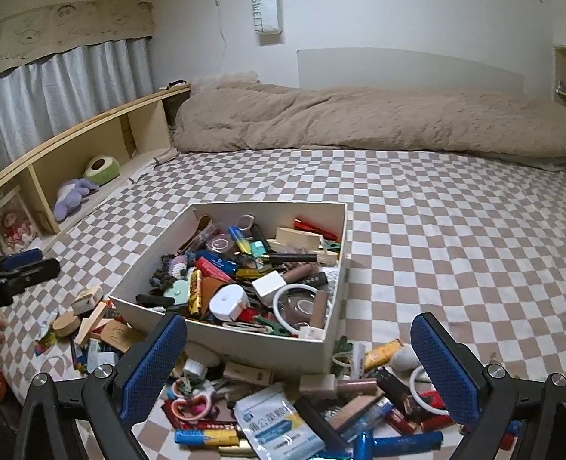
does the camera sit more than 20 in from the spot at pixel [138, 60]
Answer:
yes
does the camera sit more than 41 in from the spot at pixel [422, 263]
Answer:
no
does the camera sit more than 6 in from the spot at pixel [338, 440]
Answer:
yes
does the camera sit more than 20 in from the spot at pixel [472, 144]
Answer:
yes
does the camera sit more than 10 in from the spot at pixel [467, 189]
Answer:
yes
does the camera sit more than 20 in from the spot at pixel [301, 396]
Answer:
no
